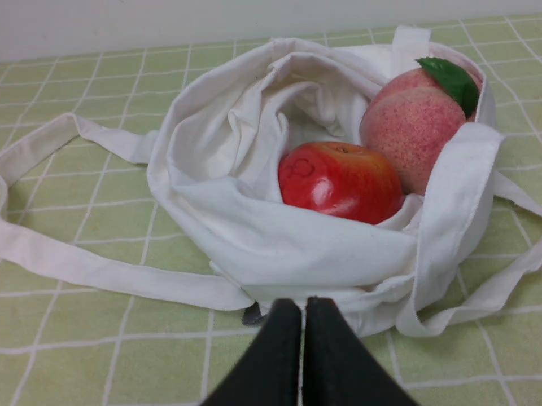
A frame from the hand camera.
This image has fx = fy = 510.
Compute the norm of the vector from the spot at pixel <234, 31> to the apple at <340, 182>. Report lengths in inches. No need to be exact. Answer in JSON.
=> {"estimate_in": 14}
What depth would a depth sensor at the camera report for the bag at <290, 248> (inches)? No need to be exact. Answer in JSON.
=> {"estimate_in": 9}
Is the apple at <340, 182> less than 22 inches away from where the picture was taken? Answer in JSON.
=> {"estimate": true}
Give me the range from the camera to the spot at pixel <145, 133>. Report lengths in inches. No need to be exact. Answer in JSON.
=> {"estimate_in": 17}
